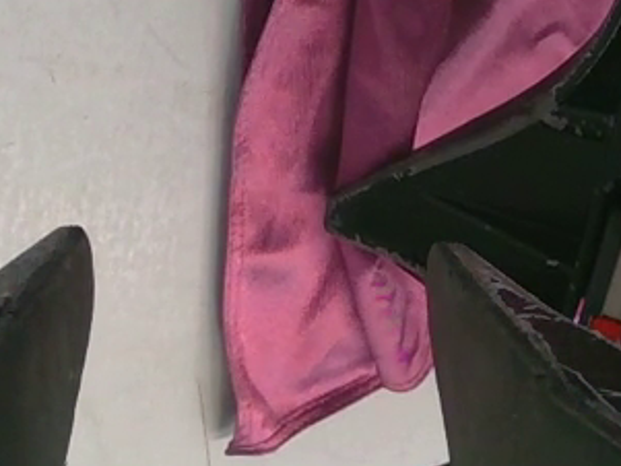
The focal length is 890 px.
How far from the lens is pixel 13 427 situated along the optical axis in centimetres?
10.5

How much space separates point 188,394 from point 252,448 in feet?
0.127

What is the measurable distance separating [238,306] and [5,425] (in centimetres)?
18.2

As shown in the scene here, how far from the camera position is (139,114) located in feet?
0.782

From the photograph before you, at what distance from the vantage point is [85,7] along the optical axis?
0.215 metres

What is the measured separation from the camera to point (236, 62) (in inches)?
9.97

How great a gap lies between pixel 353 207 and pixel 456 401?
0.147 metres

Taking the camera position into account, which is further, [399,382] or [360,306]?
[399,382]

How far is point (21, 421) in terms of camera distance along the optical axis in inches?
4.31

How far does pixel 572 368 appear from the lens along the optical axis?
0.093 meters

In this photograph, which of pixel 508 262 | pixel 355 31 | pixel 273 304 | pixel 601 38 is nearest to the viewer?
pixel 601 38

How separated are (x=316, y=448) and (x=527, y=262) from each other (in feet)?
0.468

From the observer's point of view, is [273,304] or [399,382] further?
[399,382]

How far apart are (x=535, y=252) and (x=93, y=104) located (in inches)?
4.93

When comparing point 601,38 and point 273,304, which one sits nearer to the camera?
point 601,38

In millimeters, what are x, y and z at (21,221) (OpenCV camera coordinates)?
(-76, -3, 229)

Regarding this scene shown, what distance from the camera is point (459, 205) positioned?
0.253 m

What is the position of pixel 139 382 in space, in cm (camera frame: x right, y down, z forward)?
(-5.4, 4.6, 27.9)

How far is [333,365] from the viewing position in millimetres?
333

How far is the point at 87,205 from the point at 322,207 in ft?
0.268

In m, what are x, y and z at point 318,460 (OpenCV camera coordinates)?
(0.002, 0.089, 0.359)

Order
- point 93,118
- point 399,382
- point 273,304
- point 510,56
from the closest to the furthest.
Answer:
point 93,118
point 273,304
point 510,56
point 399,382

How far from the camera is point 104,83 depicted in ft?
0.747
